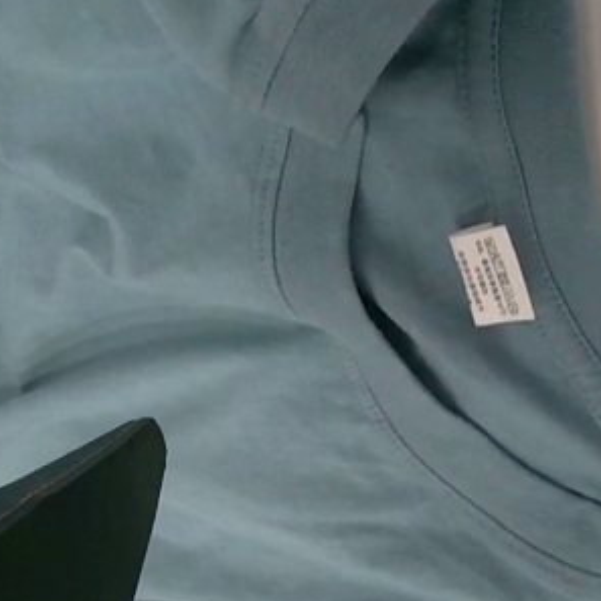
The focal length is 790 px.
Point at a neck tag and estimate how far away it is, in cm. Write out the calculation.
Position in the image: (492, 276)
Edges: (476, 225), (505, 322)
Size in the image = √((505 − 476)² + (322 − 225)²) = 101 px
Actual size ≈ 2.6 cm
Distance from the camera = focal length × actual size / size in the image = 790 × 2.6 / 101 = 20.3 cm
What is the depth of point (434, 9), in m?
0.18
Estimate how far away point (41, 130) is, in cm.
22.8
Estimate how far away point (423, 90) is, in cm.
18.4
